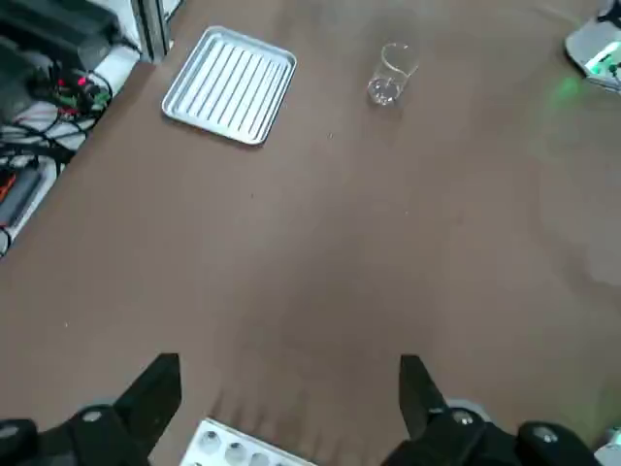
The photo places the point at (135, 359) at a depth of 52.2 centimetres.
The photo places the point at (198, 195) at a depth of 63.8 centimetres.
Of the point at (310, 368) and the point at (485, 253), the camera is farther from the point at (485, 253).
